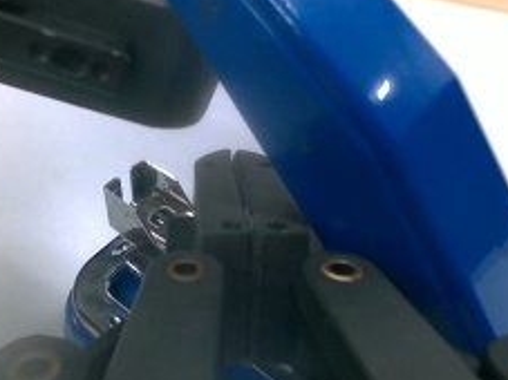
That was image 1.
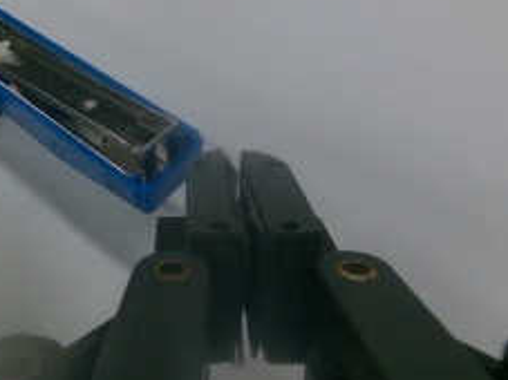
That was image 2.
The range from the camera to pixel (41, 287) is 134 mm.
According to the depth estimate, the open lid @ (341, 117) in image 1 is 77 mm from the camera.
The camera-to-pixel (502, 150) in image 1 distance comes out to 193 mm.
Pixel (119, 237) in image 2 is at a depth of 146 mm.
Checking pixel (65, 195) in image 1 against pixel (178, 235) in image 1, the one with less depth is pixel (178, 235) in image 1.
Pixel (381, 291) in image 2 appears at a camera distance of 67 mm.
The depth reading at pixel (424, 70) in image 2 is 207 mm.
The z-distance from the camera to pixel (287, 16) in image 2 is 218 mm.
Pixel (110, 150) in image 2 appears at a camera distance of 121 mm.
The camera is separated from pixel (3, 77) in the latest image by 135 mm.
